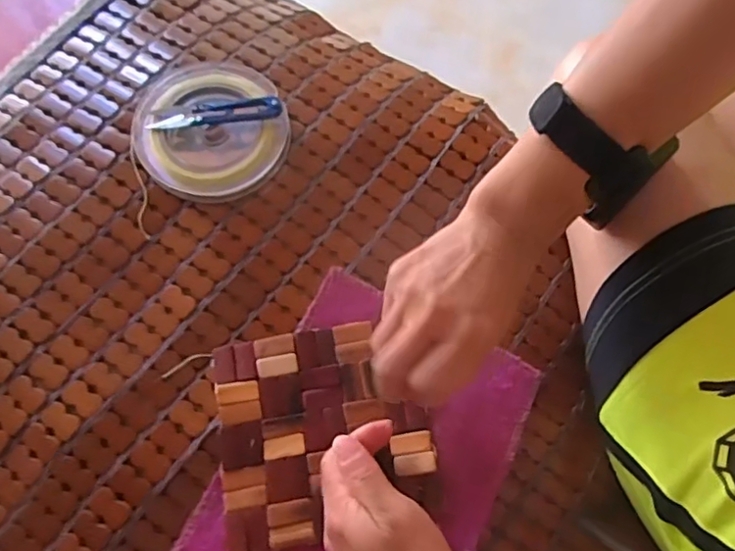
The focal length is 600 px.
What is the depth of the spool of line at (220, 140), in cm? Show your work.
Edge pixels: (130, 132), (290, 132)
True size ≈ 12.5 cm
Apparent size = 290 − 130 = 160 px
Depth = focal length × true size / apparent size = 600 × 12.5 / 160 = 46.9 cm
